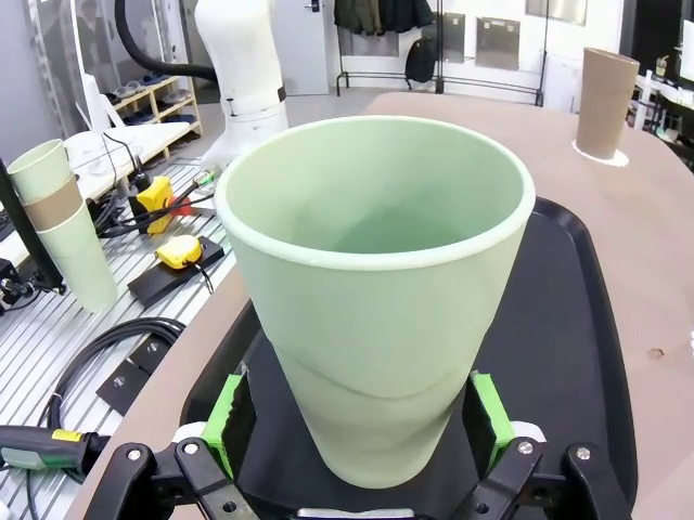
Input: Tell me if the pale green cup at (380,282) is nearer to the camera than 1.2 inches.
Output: No.
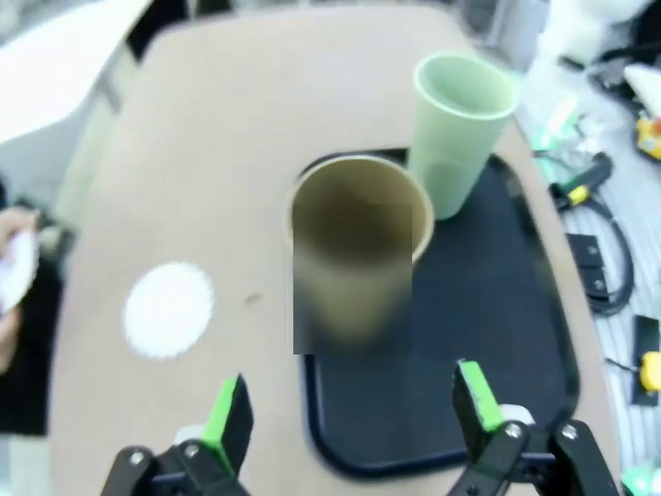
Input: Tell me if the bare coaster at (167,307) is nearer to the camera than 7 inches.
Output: No.
